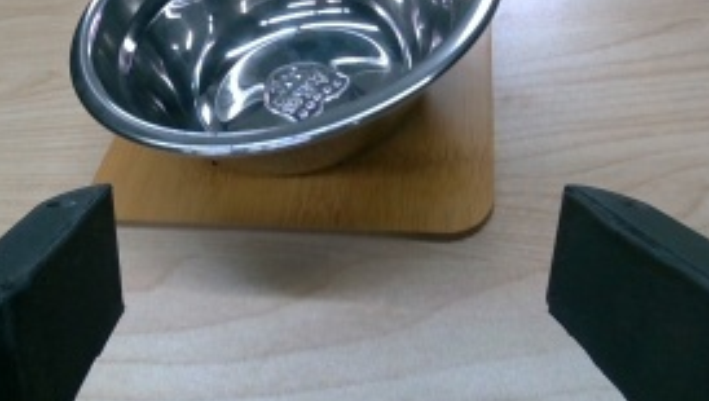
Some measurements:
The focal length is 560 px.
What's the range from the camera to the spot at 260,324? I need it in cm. 16.2
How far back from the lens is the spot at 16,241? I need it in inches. 2.8
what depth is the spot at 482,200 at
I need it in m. 0.171
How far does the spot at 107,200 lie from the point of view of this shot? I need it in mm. 86
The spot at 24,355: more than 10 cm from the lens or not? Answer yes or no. No.
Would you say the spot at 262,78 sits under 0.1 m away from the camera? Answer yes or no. No.
